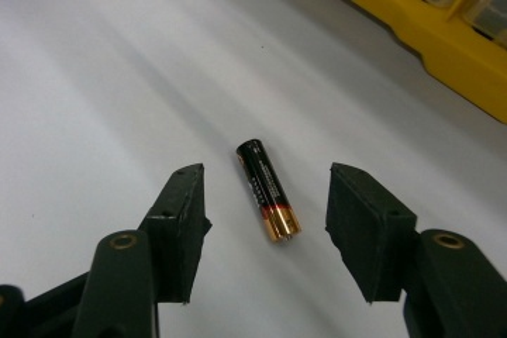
Can I get the width of the battery at (268, 190)? Roughly is fine. -> Roughly 13 millimeters.
What's the real length of the battery at (268, 190), longest dimension? Roughly is fine. -> Roughly 51 millimeters.
Which of the battery at (268, 190) or the white table at (49, 106) is the shorter distance from the camera? -> The battery.
